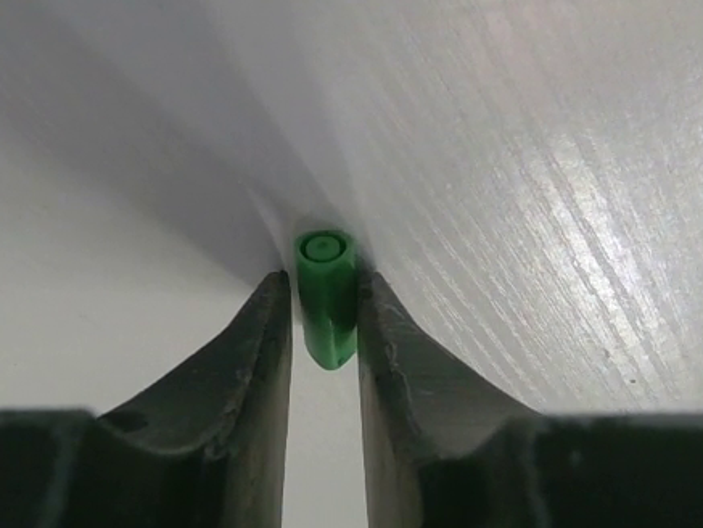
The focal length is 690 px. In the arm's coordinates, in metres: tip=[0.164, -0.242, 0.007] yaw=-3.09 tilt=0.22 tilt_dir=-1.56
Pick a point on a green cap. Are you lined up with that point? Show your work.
Green cap: at (325, 248)
Spot straight below the gripper: (324, 280)
Error right in the image ≈ 0.001 m
Error up in the image ≈ 0.013 m
Image right, in the arm's axes = (cos(yaw), sin(yaw)) = (cos(-3.09), sin(-3.09)) = (-0.999, -0.052)
Image up, in the arm's axes = (-sin(yaw), cos(yaw)) = (0.052, -0.999)
Move = error right * image right + error up * image up = 0.001 * (-0.999, -0.052) + 0.013 * (0.052, -0.999) = (0.000, -0.013) m
Goal = tip + move = (0.164, -0.242) + (0.000, -0.013) = (0.164, -0.255) m
Length of the move = sqrt(0.000^2 + (-0.013)^2) = 0.013 m
Lined up (within 0.02 m)? 0.013 < 0.02, so yes
